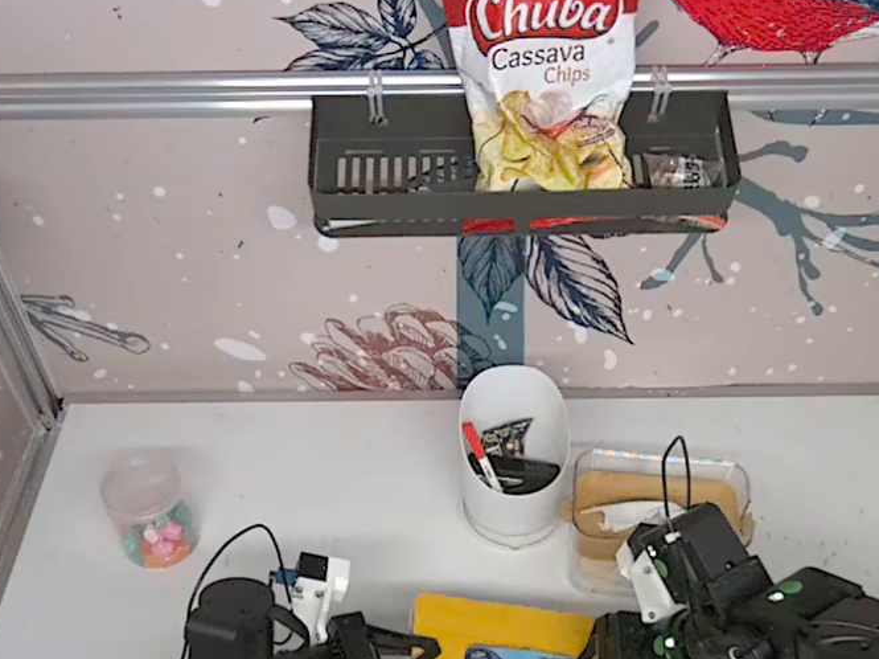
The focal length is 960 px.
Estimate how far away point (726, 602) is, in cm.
69.2
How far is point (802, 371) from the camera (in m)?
1.258
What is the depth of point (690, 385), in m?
1.270
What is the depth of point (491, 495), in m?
1.008
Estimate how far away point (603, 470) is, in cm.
105.3
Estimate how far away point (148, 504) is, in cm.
100.9
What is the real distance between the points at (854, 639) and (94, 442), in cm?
94.2
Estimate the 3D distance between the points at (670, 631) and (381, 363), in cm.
62.2
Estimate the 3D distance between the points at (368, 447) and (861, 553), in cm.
58.8
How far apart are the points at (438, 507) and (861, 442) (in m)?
0.544
